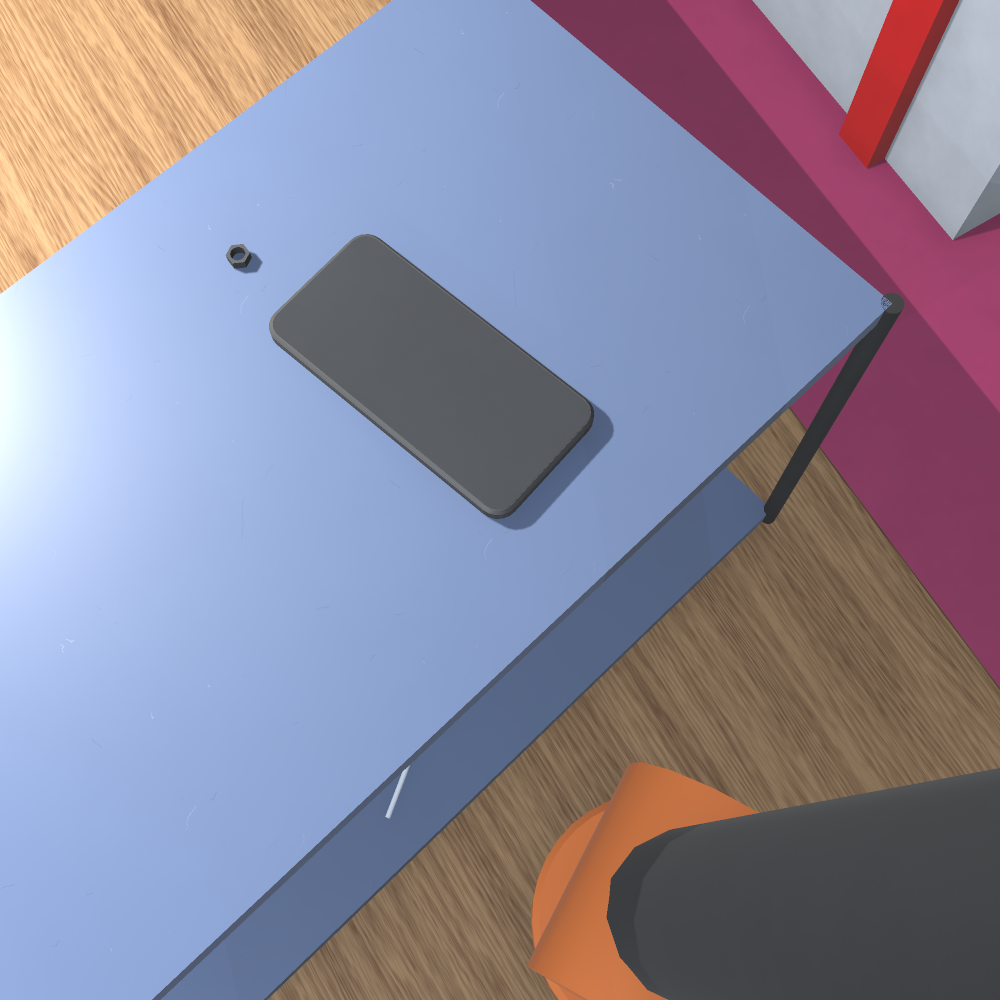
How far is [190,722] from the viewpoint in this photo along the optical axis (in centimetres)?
52.0

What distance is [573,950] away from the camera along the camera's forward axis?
63.0cm

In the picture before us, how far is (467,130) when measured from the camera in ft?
2.03

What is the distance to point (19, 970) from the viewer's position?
488 millimetres

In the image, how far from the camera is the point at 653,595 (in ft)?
2.71

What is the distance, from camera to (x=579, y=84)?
62.7cm

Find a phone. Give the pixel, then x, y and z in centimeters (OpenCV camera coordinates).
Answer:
[432, 375], at (-3.0, -5.5, 56.4)

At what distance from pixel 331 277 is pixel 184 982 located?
1.408 ft

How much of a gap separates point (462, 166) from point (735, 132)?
128.8 cm

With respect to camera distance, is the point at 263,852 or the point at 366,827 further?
the point at 366,827

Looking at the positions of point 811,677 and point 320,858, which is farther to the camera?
point 811,677

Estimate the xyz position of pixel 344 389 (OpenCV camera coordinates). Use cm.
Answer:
(-6.8, -4.8, 56.1)

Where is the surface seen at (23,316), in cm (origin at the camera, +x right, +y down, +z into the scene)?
(-21.6, -8.3, 58.3)

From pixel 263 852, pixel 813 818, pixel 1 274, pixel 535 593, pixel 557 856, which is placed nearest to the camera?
pixel 813 818

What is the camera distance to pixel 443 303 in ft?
1.89

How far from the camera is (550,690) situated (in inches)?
31.70

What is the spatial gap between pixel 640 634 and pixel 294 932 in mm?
277

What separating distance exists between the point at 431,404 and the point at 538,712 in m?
0.30
